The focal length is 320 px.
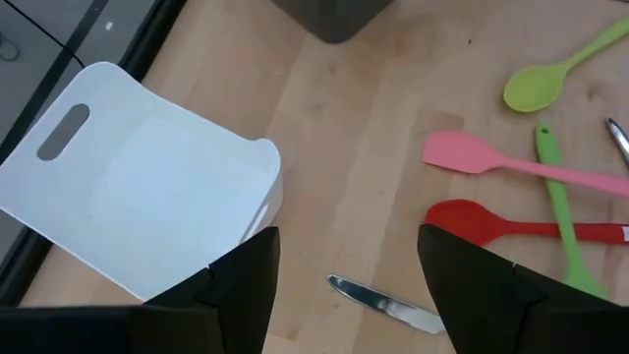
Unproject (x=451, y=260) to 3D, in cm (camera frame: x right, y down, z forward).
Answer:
(3.5, 2.1, 8.3)

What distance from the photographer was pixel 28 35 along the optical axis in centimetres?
131.6

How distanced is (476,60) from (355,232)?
0.731 feet

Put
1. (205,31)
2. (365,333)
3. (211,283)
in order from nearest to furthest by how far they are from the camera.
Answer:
(211,283), (365,333), (205,31)

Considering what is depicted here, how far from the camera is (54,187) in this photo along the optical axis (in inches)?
10.60

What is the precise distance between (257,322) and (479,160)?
275 mm

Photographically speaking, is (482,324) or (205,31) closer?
(482,324)

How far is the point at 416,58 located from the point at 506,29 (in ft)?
0.345

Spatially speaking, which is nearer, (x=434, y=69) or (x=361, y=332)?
(x=361, y=332)

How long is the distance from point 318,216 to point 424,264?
19.8 cm

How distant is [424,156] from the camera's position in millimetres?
306

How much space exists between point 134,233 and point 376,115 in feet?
0.850

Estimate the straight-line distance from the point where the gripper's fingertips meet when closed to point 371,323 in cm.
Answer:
19.0

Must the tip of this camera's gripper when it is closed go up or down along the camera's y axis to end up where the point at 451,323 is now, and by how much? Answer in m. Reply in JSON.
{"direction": "down", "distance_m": 0.019}

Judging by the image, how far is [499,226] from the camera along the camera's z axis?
0.892 ft

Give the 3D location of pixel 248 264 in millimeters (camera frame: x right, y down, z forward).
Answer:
(-16, 20, 76)

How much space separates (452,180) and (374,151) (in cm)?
7.7

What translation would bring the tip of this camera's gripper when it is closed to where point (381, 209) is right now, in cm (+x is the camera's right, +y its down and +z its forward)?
(5.0, 0.8, 18.5)

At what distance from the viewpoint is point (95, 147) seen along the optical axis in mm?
295

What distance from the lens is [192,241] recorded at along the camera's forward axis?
0.293 meters

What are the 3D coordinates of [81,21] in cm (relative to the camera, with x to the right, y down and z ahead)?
(-101.6, -68.5, 135.6)

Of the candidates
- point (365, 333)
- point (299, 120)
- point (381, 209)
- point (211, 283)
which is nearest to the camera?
point (211, 283)

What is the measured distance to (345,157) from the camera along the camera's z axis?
31.1 cm

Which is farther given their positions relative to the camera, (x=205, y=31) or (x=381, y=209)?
(x=205, y=31)

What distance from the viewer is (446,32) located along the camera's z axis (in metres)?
0.344

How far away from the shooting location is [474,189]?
11.59 inches

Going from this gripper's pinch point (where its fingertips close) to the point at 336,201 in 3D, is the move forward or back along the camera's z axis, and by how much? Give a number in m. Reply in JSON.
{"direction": "forward", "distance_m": 0.190}
